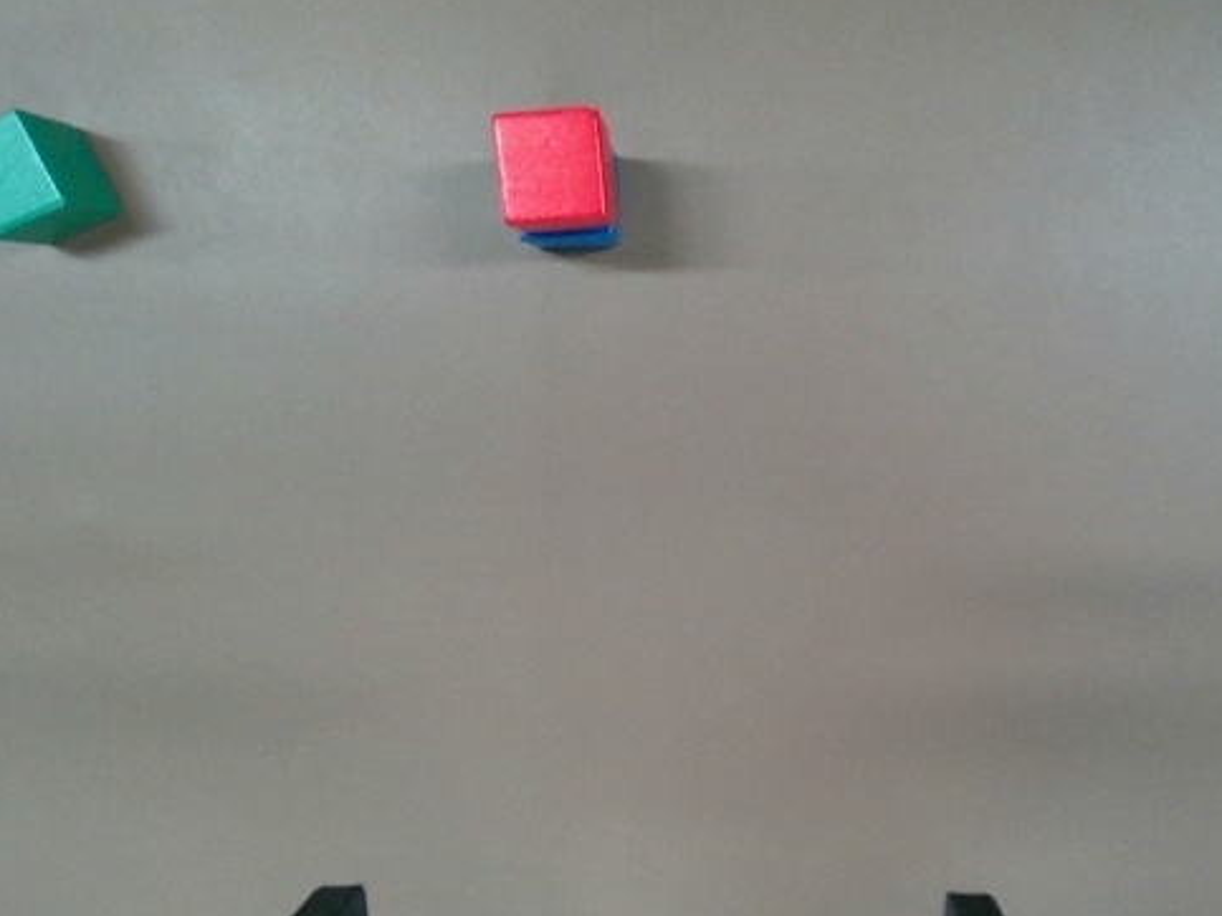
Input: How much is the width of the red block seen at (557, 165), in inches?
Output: 2.1
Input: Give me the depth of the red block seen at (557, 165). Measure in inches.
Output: 17.8
